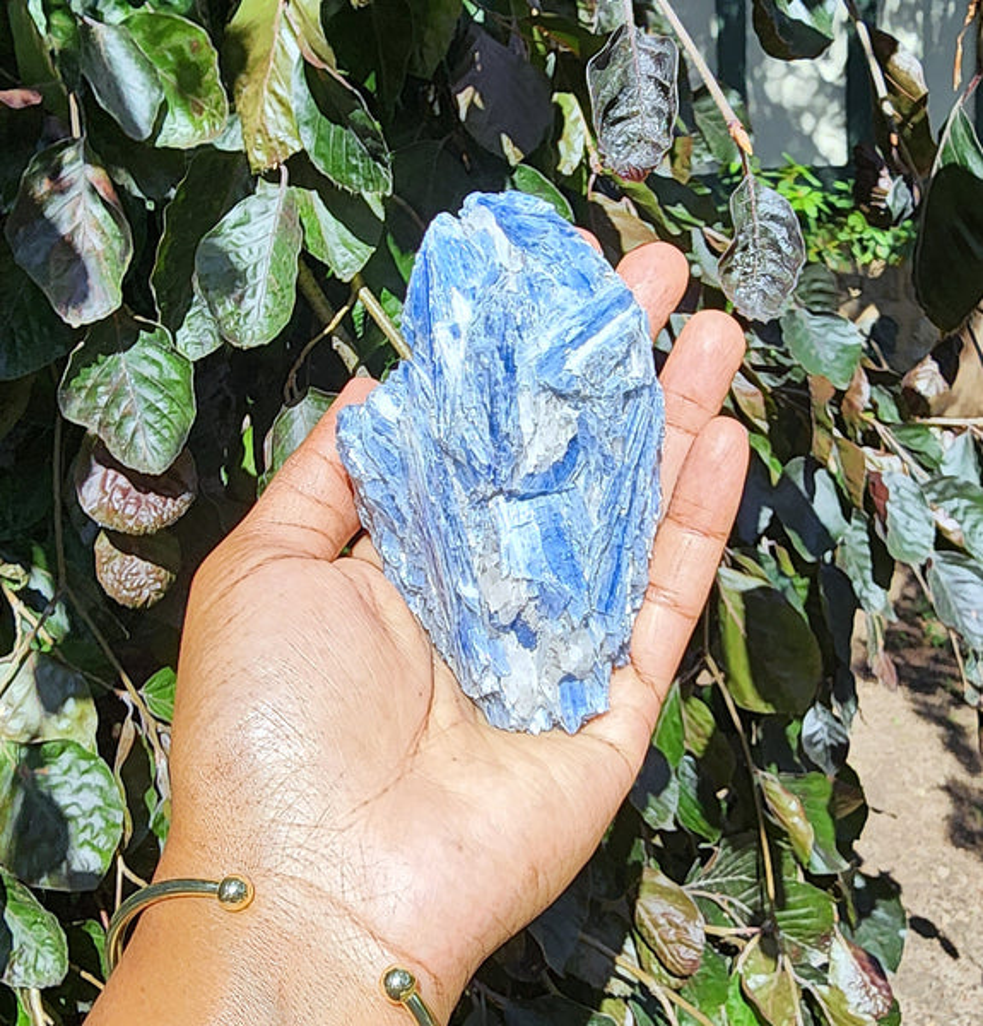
Determine the physical width of the blue kyanite specimen. Answer in a sentence.
I'd estimate 5.9 cm.
The blue kyanite specimen — how long is it? Tell me briefly.
Roughly 10.2 cm.
What distance is the gold bangle bracelet at (240, 900) from the camera at? Tell me briefly.
About 32.8 cm from the camera.
What's the biggest dimension of the gold bangle bracelet at (240, 900)? Tell me briefly.
Roughly 5.8 cm.
